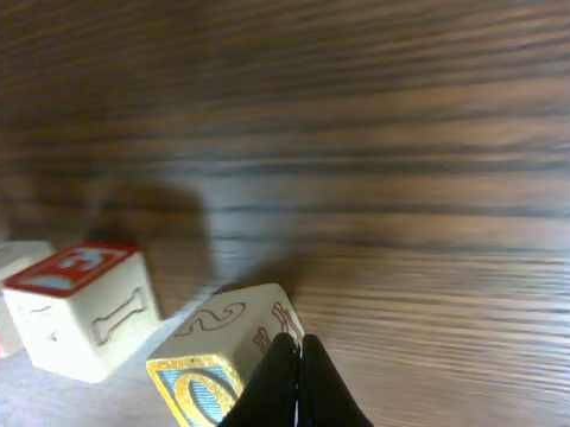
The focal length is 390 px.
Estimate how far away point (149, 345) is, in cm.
14.8
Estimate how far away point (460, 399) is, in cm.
10.5
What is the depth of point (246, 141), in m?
0.10
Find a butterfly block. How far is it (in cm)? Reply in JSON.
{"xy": [80, 301], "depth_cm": 10.7}
